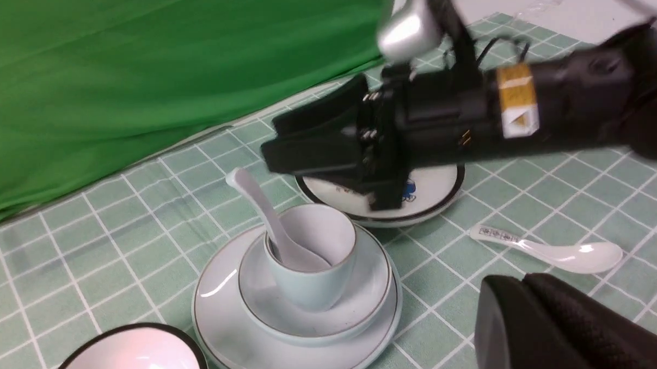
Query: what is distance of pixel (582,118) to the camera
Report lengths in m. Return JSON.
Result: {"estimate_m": 0.250}
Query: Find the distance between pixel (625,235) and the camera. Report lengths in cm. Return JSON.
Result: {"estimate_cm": 49.5}
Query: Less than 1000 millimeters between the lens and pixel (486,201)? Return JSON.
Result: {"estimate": true}
